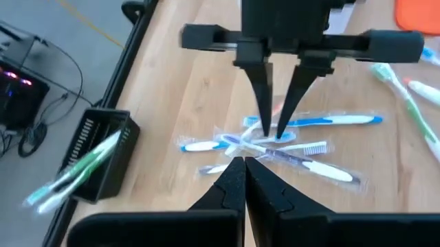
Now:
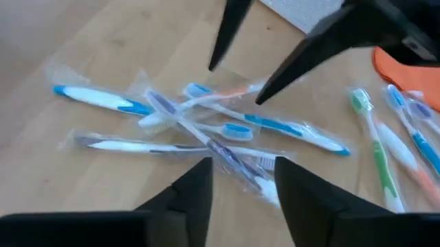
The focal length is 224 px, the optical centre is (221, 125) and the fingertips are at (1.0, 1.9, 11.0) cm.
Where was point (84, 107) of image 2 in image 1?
[197, 153]
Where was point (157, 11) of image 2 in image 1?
[211, 77]
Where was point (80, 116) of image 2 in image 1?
[197, 159]
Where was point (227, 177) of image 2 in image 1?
[284, 168]
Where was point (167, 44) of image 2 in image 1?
[224, 97]
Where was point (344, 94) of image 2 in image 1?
[366, 71]
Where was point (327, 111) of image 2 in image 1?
[354, 92]
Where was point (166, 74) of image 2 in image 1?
[230, 117]
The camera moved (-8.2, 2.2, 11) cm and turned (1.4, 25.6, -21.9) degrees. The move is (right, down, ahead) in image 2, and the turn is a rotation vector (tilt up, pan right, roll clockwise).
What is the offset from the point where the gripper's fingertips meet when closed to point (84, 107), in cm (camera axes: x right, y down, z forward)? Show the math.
Same point in image 1: (197, 153)
Lens distortion: small
Without the rotation = (197, 153) rotated by (-1.4, -25.6, 21.9) degrees = (73, 130)
Shift in y = 130 - 107 = 23 px
Pixels from centre = 130 - 125 = 5 px
Depth = (focal length · move down - pixels from centre · move ahead) / shift = (224 · 2.2 - 5 · 11) / 23 = (492.8 - 55) / 23 = 437.8 / 23 = 19.0 cm
Right of the camera ≈ -11.8 cm
Down from the camera ≈ -1.6 cm
Offset = (right, down, depth) - fingertips = (-11.8, -1.6, 19.0) - (1.0, 1.9, 11.0) = (-12.8, -3.5, 8.0) cm
Between the fingers? no
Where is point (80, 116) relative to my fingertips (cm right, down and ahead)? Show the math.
Same point in image 1: (197, 159)
Lens distortion: small
Without the rotation = (197, 159) rotated by (-1.4, -25.6, 21.9) degrees = (70, 136)
Shift in y = 136 - 116 = 20 px
Pixels from centre = 136 - 125 = 11 px
Depth = (focal length · move down - pixels from centre · move ahead) / shift = (224 · 2.2 - 11 · 11) / 20 = (492.8 - 121) / 20 = 371.8 / 20 = 18.6 cm
Right of the camera ≈ -11.9 cm
Down from the camera ≈ -0.7 cm
Offset = (right, down, depth) - fingertips = (-11.9, -0.7, 18.6) - (1.0, 1.9, 11.0) = (-12.9, -2.6, 7.6) cm
Between the fingers? no
